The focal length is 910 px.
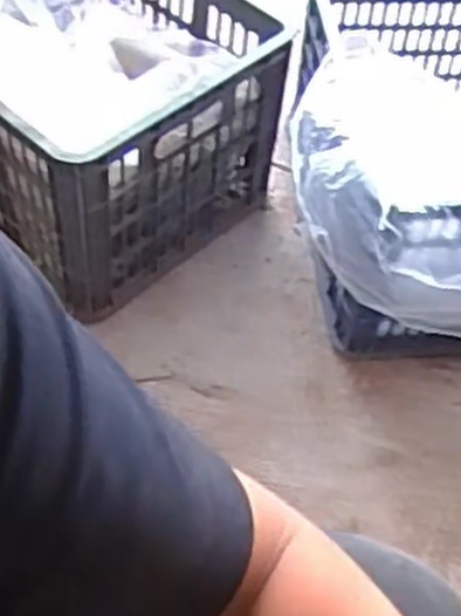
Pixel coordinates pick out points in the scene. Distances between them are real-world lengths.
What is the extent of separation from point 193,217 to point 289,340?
20.6cm

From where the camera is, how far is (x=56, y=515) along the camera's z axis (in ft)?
0.962

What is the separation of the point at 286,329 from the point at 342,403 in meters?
0.119

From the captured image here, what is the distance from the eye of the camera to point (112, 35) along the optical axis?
4.002 ft

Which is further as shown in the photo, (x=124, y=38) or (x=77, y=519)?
(x=124, y=38)

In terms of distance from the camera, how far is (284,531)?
0.367 metres

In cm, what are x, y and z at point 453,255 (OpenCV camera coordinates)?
(23.5, -5.5, 95.1)

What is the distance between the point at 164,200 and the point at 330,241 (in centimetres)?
25.9

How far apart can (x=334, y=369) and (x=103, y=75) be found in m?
0.453

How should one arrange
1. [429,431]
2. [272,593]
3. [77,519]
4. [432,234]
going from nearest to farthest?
[77,519] < [272,593] < [432,234] < [429,431]

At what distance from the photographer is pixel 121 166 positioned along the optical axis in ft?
3.213

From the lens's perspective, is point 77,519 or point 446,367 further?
point 446,367

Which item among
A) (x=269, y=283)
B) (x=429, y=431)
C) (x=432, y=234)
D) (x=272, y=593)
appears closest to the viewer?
(x=272, y=593)

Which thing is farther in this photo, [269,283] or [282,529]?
[269,283]

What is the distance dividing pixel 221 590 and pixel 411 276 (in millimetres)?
602

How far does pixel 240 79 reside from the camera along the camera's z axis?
3.383ft

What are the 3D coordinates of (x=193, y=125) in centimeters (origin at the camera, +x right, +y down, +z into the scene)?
(-4.2, -20.6, 101.6)

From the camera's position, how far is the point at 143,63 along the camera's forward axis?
1.137 meters

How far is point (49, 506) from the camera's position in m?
0.292

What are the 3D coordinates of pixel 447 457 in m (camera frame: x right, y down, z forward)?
(0.241, 0.165, 1.020)

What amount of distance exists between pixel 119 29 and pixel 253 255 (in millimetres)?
361

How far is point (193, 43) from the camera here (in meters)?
1.170

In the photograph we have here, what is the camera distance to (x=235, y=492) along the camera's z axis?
1.191ft
